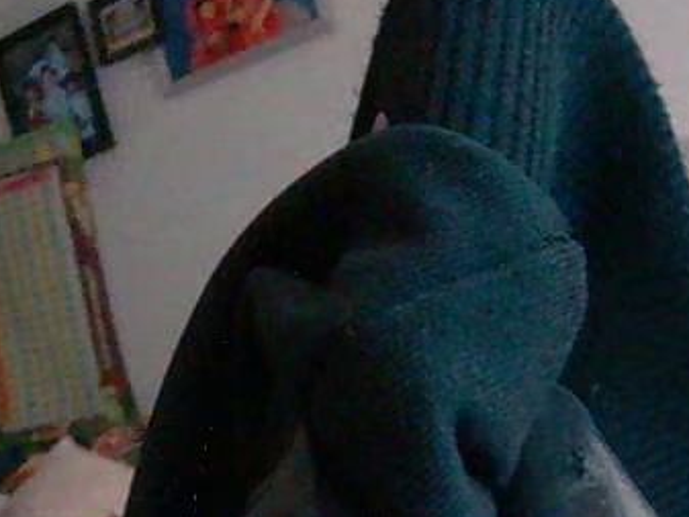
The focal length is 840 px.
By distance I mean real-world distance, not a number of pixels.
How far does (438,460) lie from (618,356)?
2.14 inches

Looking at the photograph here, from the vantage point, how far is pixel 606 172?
4.30 inches

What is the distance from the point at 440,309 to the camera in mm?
68

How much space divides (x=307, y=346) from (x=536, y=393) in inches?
0.80

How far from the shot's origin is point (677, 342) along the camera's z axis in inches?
4.05

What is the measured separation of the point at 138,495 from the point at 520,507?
65 millimetres

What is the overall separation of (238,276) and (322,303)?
0.031 m

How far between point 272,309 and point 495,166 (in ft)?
0.091

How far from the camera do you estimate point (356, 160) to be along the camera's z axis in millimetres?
87

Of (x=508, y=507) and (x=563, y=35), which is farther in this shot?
(x=563, y=35)

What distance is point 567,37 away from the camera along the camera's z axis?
4.34 inches

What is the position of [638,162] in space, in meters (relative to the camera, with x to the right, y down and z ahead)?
(0.038, -0.012, 0.107)

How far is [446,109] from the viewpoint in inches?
4.02

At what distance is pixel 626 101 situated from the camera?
11.0 centimetres

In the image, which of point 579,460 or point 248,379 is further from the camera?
point 248,379

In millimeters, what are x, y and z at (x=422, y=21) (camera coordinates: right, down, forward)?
(10, -30, 108)

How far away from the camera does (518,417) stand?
0.221 ft

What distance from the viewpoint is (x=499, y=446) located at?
6.5 centimetres

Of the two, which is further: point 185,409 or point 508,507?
point 185,409

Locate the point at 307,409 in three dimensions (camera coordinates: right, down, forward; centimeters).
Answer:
(-0.3, 1.3, 6.9)
